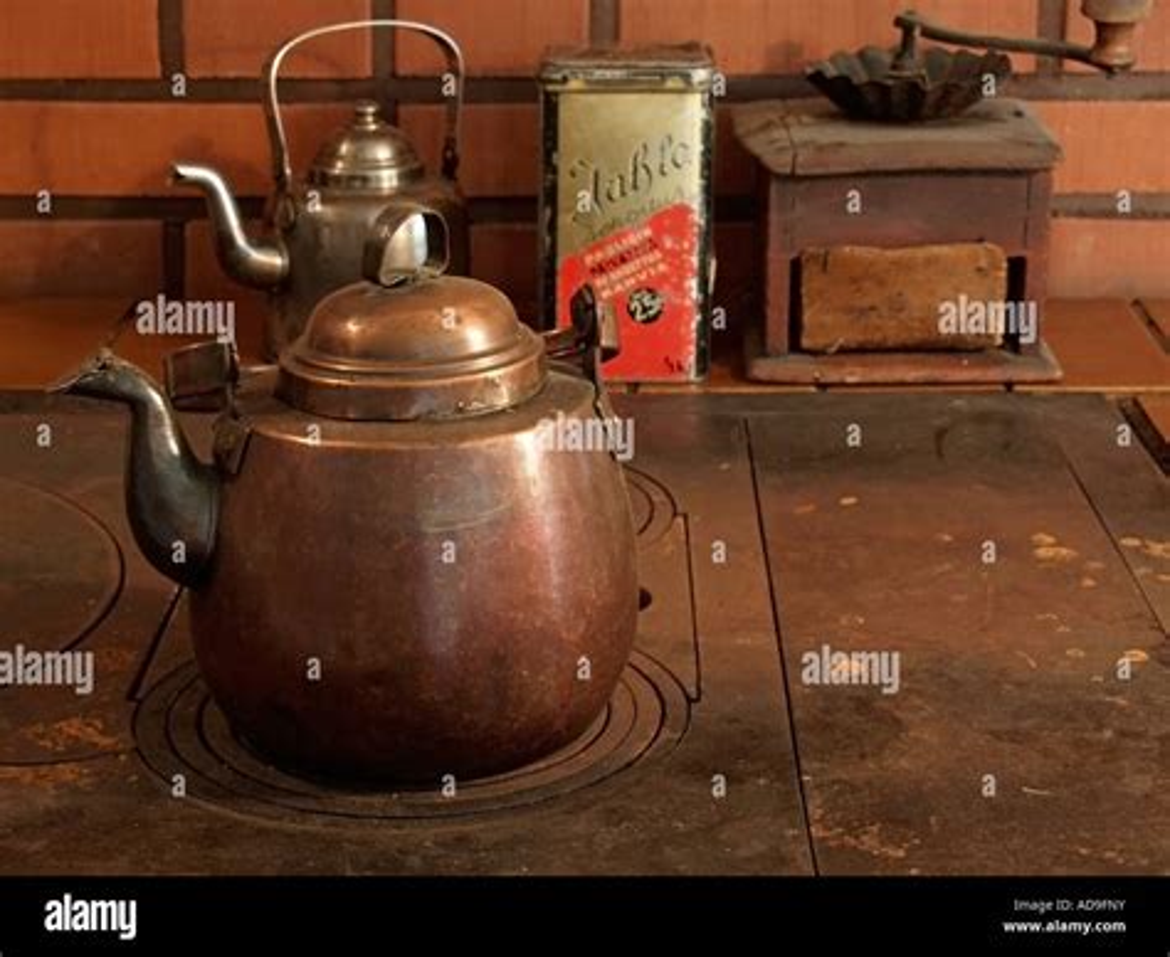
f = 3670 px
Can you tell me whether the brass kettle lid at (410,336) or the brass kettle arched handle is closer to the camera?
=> The brass kettle lid
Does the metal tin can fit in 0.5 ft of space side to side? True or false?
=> True
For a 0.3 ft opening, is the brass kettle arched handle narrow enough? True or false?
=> False
